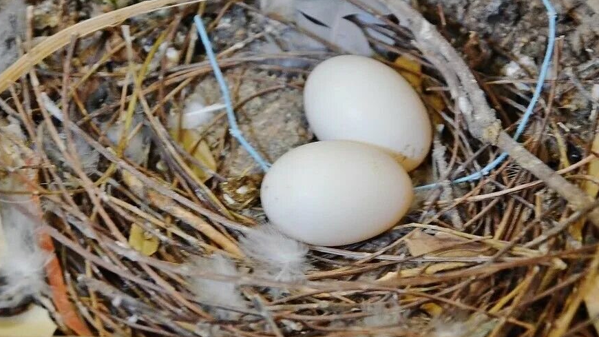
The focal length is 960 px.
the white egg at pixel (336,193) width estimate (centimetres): 2.6
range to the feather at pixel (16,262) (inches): 9.0
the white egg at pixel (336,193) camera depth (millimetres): 239
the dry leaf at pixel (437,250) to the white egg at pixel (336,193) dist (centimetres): 2.9
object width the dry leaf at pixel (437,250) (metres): 0.009
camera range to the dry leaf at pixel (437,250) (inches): 9.4
